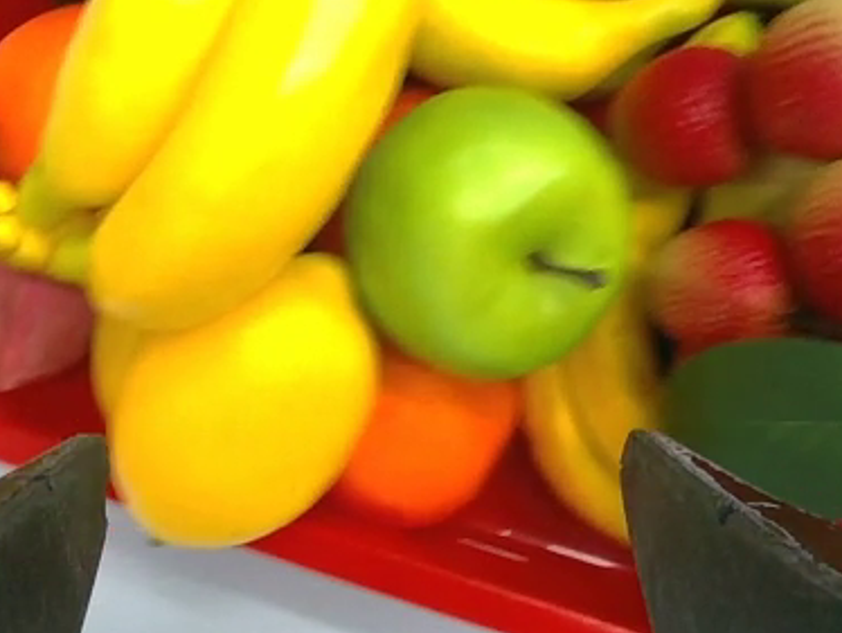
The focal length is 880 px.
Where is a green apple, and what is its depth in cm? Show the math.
Pixel: (485, 228)
Edges: (399, 346), (580, 116)
Size in pixels = √((580 - 399)² + (346 - 116)²) = 293 px
Actual size ≈ 7.5 cm
Distance = focal length · actual size / size in pixels = 880 · 7.5 / 293 = 22.5 cm
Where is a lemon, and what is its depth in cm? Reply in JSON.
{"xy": [237, 404], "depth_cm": 21.7}
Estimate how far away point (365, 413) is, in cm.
24.1
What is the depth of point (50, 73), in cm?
25.7
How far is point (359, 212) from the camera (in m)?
0.23
